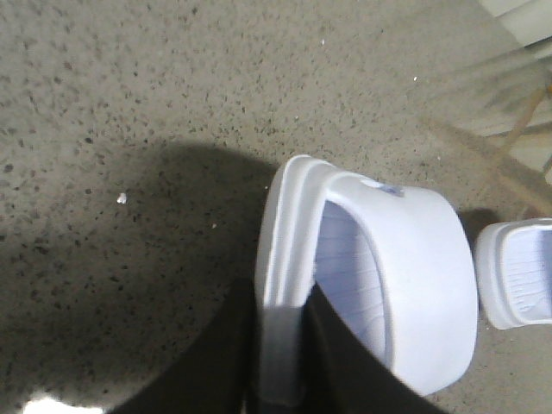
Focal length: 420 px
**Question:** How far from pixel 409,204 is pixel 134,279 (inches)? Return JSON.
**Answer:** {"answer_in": 4.3}

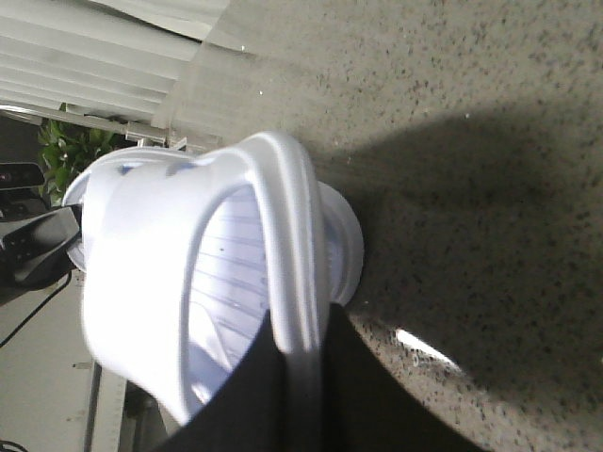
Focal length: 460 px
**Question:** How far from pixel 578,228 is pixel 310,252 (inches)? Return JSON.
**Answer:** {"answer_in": 3.8}

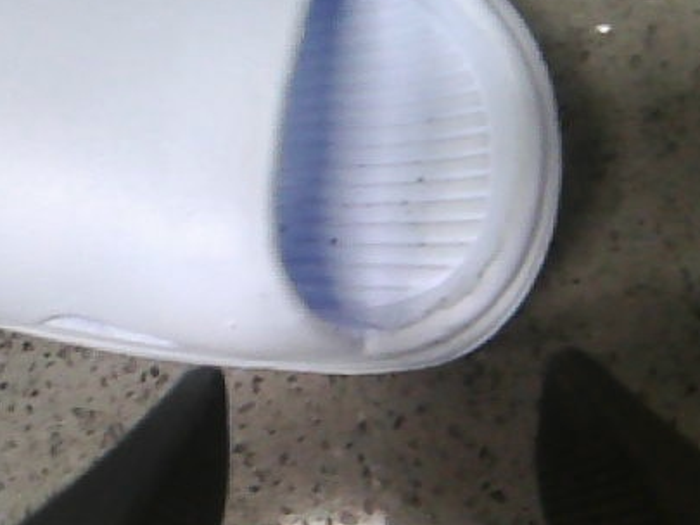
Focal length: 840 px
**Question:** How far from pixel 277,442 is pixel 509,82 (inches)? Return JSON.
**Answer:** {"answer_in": 3.6}

